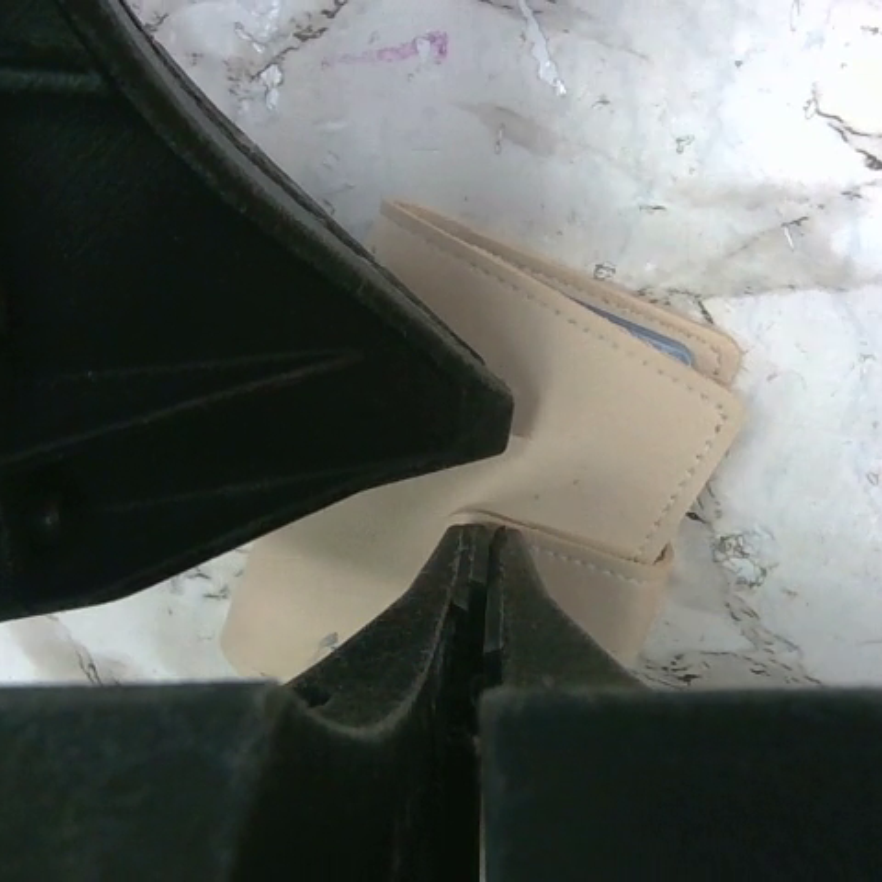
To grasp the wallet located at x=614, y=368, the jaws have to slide right.
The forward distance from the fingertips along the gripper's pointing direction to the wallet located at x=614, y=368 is 0.9 inches.
